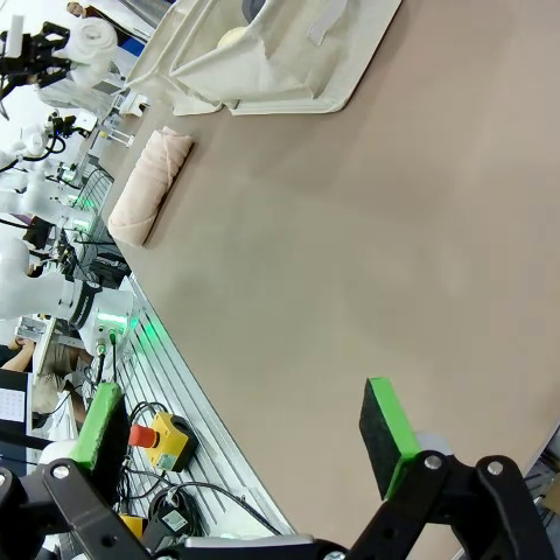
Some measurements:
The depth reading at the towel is 710 mm.
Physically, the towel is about 213 mm in length.
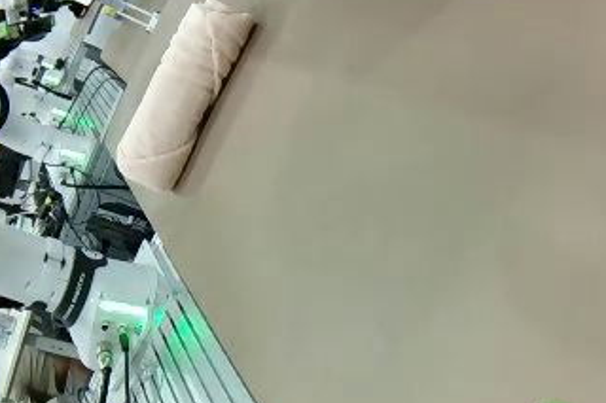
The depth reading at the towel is 710 mm.
